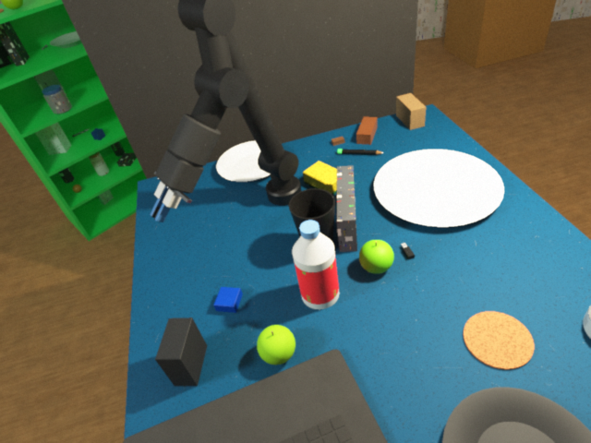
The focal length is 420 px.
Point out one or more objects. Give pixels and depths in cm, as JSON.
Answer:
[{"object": "sponge", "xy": [320, 177], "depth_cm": 95.8}, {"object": "marker", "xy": [359, 151], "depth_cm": 105.4}, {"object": "plate", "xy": [439, 187], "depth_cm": 92.1}, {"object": "block", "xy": [228, 299], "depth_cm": 75.4}]

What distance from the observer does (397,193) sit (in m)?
0.924

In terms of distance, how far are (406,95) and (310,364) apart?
799mm

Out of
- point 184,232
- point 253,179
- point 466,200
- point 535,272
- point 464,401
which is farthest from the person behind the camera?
point 253,179

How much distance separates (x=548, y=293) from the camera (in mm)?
694

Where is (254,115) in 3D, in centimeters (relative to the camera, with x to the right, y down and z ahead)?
(-7.8, -20.1, 78.9)

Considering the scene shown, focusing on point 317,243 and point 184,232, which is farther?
point 184,232

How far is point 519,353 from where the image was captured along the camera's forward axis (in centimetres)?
62.3

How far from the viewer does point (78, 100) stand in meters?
1.965

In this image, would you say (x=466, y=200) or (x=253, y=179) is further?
(x=253, y=179)

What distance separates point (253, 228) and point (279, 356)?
34.6 centimetres

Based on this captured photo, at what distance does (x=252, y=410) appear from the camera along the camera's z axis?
608 millimetres

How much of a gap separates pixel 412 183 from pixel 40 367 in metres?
1.620

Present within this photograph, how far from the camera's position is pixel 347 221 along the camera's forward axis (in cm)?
76.8

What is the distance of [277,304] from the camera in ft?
2.481

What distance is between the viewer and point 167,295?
0.808m

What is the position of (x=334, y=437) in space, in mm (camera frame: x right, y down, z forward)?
(53, 294, 564)

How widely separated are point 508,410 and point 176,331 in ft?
1.589
